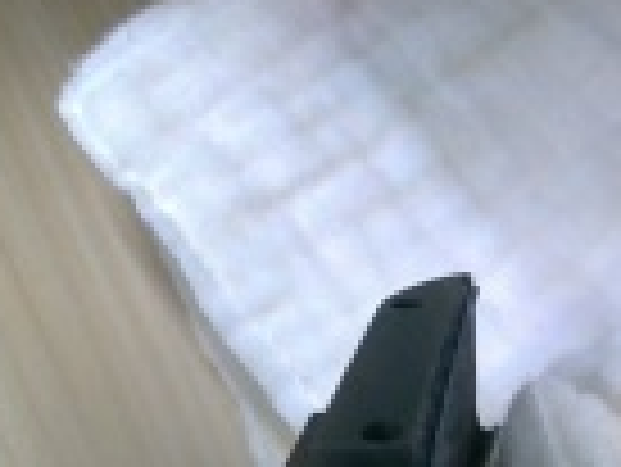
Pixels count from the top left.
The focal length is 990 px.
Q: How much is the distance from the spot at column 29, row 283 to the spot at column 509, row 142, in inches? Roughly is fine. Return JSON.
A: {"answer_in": 3}
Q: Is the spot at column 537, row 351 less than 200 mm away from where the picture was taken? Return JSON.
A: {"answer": true}
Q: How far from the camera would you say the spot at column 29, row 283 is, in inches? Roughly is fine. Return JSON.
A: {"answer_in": 7}
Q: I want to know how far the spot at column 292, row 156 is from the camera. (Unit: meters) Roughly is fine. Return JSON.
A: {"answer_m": 0.17}
